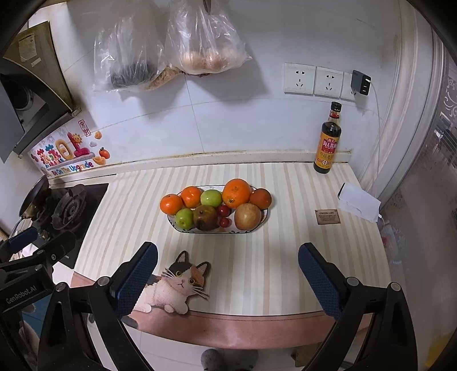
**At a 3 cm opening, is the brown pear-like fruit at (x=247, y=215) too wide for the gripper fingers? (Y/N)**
Y

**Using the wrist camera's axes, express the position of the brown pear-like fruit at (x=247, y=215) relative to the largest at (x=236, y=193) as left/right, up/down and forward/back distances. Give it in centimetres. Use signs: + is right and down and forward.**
(2.2, 5.0, -4.0)

